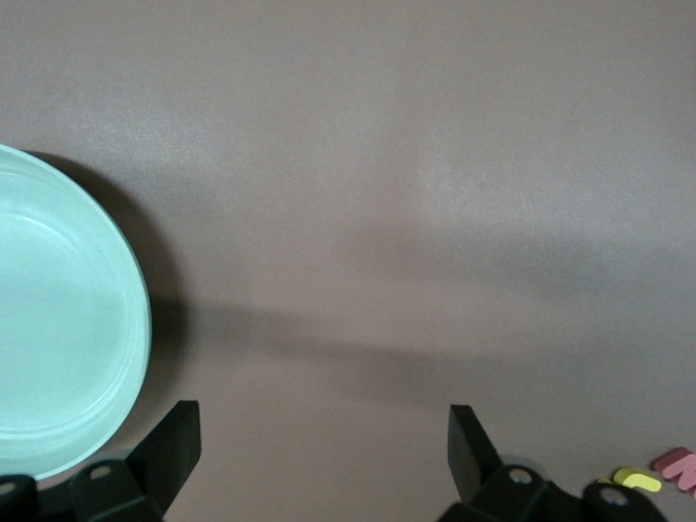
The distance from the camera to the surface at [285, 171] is twenty-five centimetres.
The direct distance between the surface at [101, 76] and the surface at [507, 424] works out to thirty-three centimetres.
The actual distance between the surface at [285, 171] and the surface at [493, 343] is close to seventeen centimetres.
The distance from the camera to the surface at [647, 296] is twenty-six centimetres.
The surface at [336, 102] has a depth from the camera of twenty-four centimetres.
